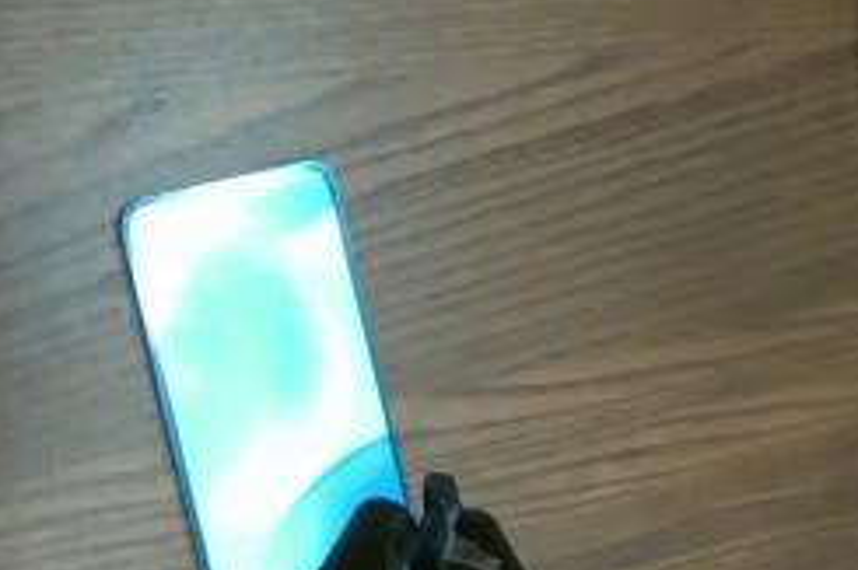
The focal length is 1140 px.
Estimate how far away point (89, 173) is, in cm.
38.5
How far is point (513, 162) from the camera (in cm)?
44.6
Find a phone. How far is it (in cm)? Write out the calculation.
Position in the image: (236, 243)
Edge pixels: (171, 431), (376, 385)
Size in the image = √((376 − 171)² + (431 − 385)²) = 210 px
Real size ≈ 7.3 cm
Distance from the camera = focal length × real size / size in the image = 1140 × 7.3 / 210 = 39.6 cm
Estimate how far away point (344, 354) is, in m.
0.405
